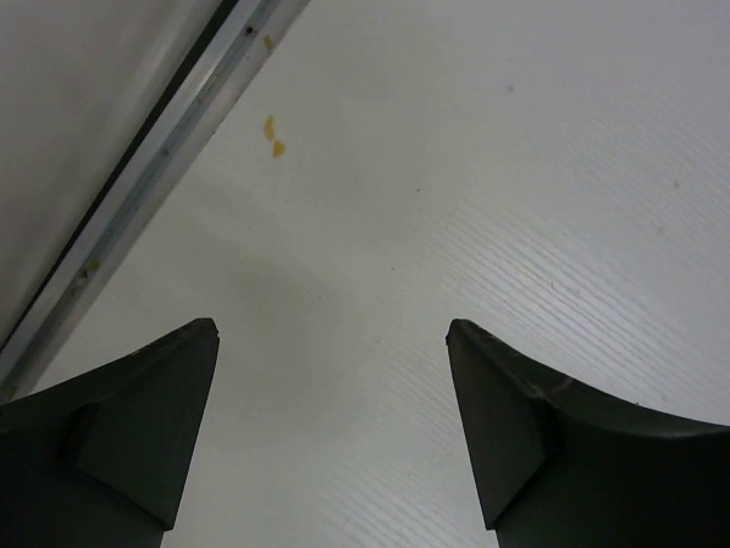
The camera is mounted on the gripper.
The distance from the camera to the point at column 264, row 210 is 22 cm.
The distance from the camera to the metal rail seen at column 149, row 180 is 25 cm.
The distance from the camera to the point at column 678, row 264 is 24 cm.
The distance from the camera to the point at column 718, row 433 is 4 cm.
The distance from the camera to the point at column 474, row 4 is 23 cm.
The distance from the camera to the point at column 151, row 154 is 26 cm.
